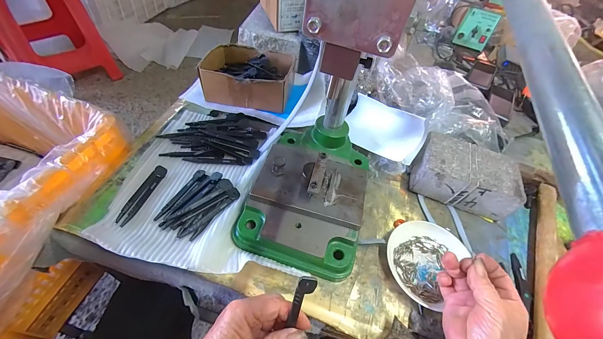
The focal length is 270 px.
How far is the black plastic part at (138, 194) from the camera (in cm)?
37.9
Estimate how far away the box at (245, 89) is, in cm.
53.6
